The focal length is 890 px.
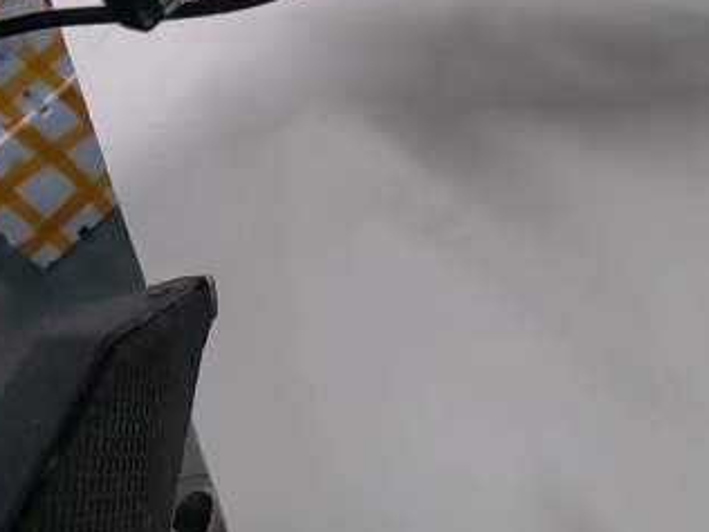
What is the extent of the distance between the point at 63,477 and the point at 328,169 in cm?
21.9

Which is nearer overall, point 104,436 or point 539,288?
point 104,436

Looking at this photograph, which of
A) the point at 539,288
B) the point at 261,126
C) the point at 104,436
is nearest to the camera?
the point at 104,436

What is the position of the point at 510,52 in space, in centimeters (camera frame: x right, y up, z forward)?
(4.7, 6.4, 26.2)

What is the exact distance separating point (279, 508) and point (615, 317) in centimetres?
8.7

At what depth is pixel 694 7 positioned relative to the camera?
0.739 feet

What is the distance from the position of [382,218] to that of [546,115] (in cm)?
5.3

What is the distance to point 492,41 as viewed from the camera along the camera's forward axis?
27.1 centimetres

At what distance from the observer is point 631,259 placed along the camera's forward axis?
0.188m

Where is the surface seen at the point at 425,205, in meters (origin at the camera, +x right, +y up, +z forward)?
(0.019, 0.016, 0.240)

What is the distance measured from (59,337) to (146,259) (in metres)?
0.236

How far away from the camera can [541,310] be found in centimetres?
19.4

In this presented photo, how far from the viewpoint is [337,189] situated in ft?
0.884

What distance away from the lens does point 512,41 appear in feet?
0.869

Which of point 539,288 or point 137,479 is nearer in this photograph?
point 137,479

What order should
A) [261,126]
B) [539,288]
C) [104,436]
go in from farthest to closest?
[261,126] > [539,288] > [104,436]

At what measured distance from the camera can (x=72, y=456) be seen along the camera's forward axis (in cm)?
6.7

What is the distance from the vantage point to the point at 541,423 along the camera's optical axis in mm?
177

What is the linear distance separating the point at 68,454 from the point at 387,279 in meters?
0.167

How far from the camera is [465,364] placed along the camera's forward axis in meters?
0.198

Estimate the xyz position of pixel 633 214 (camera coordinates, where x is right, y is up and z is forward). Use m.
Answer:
(0.063, 0.011, 0.195)

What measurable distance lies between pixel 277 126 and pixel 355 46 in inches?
1.63

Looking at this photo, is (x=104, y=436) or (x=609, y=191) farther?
(x=609, y=191)
